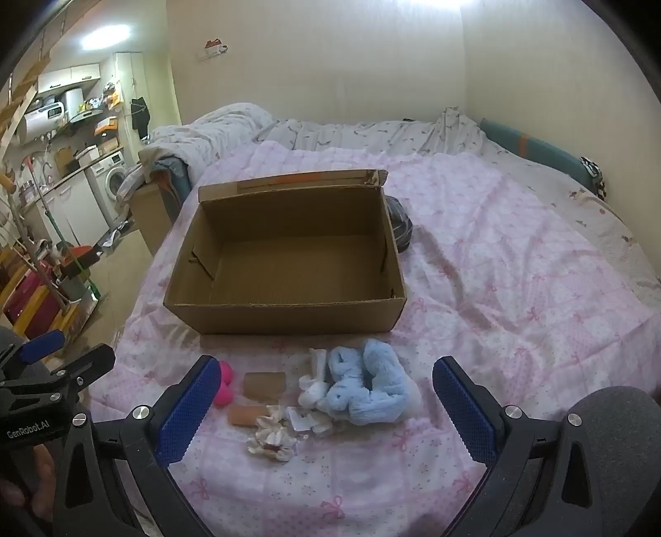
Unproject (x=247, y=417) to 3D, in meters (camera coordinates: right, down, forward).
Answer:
(-0.087, 0.140, 0.239)

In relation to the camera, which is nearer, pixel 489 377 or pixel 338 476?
pixel 338 476

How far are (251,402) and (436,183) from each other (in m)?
0.730

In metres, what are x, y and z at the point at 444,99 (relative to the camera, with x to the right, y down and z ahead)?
(0.829, -1.338, 1.307)

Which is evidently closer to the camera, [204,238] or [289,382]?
[289,382]

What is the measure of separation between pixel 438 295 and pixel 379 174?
21.7cm

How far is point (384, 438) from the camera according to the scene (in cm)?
21.4

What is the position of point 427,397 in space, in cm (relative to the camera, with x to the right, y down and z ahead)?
(10.6, 11.8, 24.0)

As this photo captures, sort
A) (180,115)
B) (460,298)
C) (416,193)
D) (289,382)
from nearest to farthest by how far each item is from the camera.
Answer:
(289,382)
(460,298)
(416,193)
(180,115)

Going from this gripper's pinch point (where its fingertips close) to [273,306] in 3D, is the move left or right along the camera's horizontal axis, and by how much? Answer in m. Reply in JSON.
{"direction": "left", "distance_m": 0.058}

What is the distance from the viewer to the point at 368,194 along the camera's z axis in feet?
1.154

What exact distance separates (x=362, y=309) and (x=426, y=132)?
4.583 feet

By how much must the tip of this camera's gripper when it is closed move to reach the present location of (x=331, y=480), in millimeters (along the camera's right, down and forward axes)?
(2, 141, 54)

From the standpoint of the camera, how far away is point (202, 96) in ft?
4.175

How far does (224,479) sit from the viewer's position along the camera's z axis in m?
0.178

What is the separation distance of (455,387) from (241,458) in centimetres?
22.2

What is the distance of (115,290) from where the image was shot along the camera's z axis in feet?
4.085

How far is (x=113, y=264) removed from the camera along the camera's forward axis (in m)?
1.484

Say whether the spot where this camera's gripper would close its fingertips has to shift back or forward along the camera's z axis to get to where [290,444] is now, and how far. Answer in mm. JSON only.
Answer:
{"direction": "forward", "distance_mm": 80}

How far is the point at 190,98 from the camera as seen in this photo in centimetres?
125.8

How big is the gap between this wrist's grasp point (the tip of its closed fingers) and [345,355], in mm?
125

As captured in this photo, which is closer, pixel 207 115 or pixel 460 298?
pixel 460 298

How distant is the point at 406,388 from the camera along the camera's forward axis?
0.681 ft

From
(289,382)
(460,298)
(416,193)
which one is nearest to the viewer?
(289,382)

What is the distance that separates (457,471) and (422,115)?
1.941 m

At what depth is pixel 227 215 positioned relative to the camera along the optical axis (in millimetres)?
379

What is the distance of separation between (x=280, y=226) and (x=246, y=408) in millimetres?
284
